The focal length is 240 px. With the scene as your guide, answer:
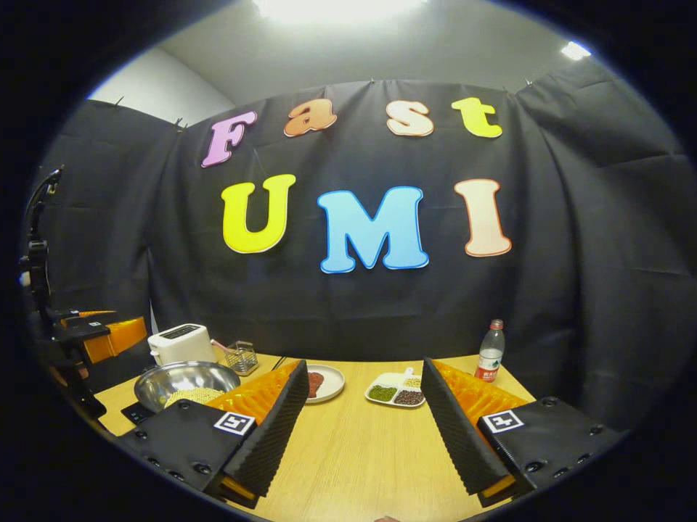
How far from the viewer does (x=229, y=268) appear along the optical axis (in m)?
0.818

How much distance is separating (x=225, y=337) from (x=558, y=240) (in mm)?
1326

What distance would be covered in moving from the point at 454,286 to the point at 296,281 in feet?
1.759

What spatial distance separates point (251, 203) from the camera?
2.739ft

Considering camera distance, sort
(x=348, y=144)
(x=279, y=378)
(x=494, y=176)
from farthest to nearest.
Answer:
(x=348, y=144) → (x=494, y=176) → (x=279, y=378)

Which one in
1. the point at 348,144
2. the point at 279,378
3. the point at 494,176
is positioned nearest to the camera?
the point at 279,378

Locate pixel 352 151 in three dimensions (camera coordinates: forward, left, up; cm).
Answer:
(77.6, -0.8, 45.7)

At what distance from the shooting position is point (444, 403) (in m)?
0.088

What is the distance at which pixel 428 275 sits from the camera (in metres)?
0.722

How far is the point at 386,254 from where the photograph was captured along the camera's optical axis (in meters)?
0.746

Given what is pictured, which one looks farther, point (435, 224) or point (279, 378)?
point (435, 224)

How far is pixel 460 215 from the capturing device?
69.9 centimetres

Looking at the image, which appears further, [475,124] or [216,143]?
[216,143]

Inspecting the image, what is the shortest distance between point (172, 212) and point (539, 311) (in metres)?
1.547

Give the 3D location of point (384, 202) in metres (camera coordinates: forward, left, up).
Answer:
(0.748, -0.117, 0.221)

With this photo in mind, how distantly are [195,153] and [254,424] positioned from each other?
123.9 centimetres

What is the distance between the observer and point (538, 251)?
24.11 inches

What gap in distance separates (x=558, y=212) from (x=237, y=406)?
97.9cm

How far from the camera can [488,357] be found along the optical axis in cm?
44.0

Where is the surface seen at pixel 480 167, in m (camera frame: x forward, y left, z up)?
(0.682, -0.466, 0.387)

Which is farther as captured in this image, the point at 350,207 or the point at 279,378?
the point at 350,207

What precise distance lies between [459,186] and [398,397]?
2.481 feet

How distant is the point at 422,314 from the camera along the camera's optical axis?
28.41 inches
